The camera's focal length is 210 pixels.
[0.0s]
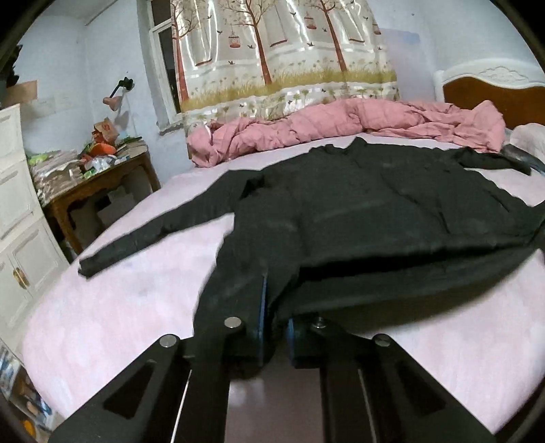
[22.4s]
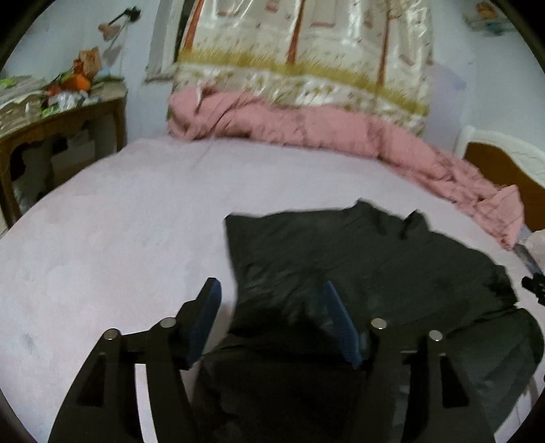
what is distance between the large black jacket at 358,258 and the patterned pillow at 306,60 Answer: 105.9 centimetres.
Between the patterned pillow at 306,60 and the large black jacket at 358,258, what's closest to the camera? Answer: The large black jacket.
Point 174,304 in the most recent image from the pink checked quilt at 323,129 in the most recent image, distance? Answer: 81.7 centimetres.
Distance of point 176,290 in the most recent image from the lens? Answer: 20.2 centimetres.
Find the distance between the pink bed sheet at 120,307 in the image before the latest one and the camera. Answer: 21.5 centimetres.
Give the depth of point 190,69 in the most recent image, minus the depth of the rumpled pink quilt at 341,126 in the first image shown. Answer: -20.9 centimetres.
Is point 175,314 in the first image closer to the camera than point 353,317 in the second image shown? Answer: No.
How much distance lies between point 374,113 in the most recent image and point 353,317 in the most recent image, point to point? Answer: 122.8 centimetres.
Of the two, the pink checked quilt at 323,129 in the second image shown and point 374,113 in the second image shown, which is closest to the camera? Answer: The pink checked quilt at 323,129 in the second image shown.
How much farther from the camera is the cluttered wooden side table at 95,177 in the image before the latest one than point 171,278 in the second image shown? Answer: 64.6 centimetres.
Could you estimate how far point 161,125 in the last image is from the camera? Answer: 104.0 centimetres.
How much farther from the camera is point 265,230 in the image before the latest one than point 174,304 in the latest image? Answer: 8.7 centimetres.
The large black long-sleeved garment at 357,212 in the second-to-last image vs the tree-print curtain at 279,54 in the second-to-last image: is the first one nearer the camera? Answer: Yes.
